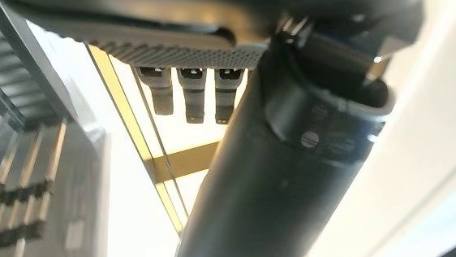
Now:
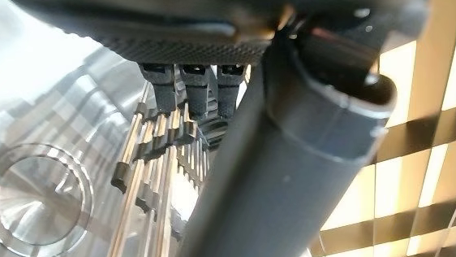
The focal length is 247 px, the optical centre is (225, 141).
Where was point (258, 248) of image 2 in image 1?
moved
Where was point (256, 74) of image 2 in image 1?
on the gripper
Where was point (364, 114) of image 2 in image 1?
on the gripper
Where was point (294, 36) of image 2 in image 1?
on the gripper
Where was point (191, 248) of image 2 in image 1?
on the gripper
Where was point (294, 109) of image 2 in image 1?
on the gripper
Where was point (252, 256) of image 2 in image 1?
moved
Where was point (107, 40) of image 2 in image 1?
on the gripper
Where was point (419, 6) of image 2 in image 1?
on the gripper
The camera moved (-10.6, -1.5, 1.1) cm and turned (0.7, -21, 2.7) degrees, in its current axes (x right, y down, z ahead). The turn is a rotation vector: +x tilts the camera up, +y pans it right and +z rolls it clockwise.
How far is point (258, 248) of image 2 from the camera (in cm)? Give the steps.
Same point in image 1: it moved, so can't triangulate
Estimated depth ≈ 6.7 cm
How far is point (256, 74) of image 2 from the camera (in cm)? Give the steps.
Same point in image 1: it moves with the camera, so can't triangulate
Estimated depth ≈ 6.2 cm
